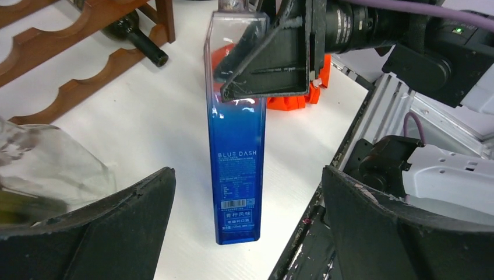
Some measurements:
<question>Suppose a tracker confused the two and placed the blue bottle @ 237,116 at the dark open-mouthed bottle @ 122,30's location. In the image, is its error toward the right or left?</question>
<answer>Left</answer>
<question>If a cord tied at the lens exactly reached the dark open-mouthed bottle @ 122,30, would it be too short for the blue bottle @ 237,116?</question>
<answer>No</answer>
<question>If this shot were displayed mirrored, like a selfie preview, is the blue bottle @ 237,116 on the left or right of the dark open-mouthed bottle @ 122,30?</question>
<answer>Left</answer>
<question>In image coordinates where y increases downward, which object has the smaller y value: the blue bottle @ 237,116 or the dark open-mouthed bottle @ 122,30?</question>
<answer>The dark open-mouthed bottle</answer>
